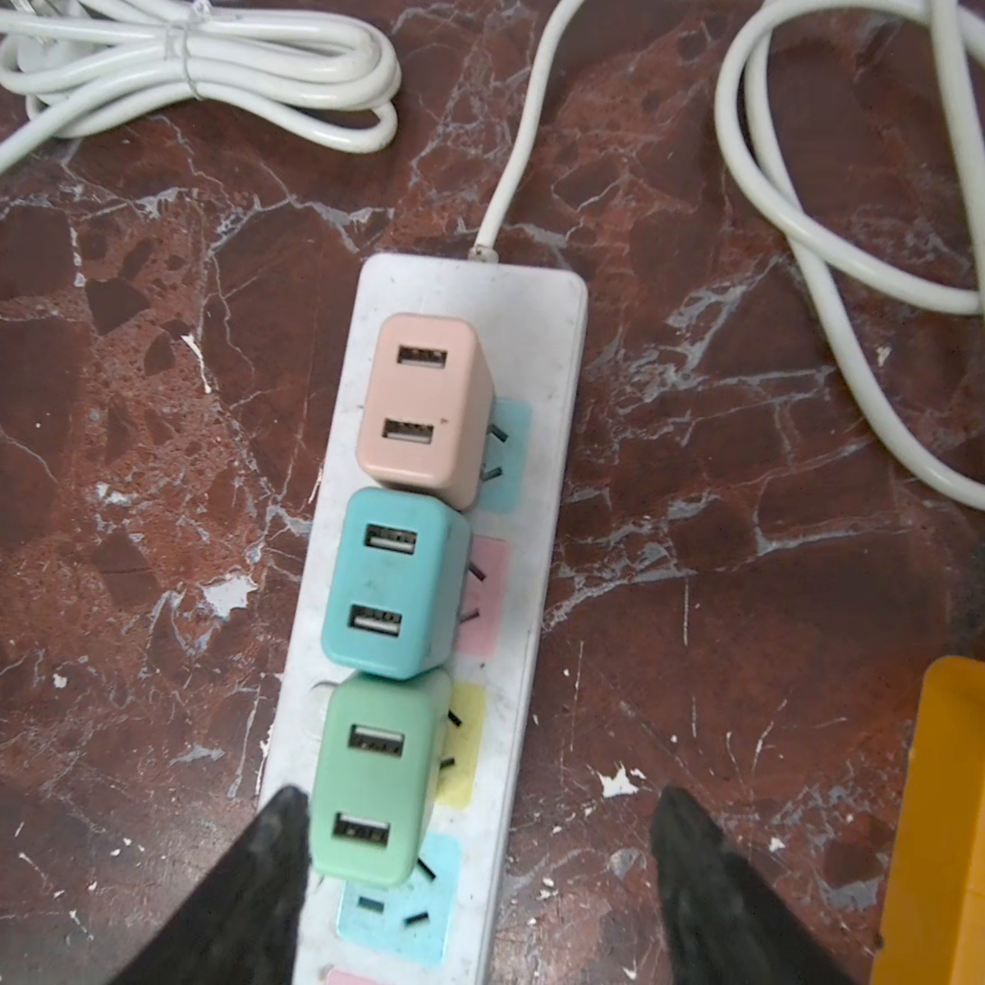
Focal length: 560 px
Question: Sliding the orange power strip near <960, 768> straight sideways out of the frame, which way is the longer trip, right or left?
a: right
b: left
Answer: b

Question: Fill the blank with right or left so the sentence is incorrect for the camera view: 'The gripper is not to the ___ of the orange power strip near <960, 768>.'
a: right
b: left
Answer: b

Question: A curtain is lowered over the photo from its top edge. Which of the white power strip near <546, 358> or the orange power strip near <960, 768> gets covered first?
a: the white power strip
b: the orange power strip
Answer: a

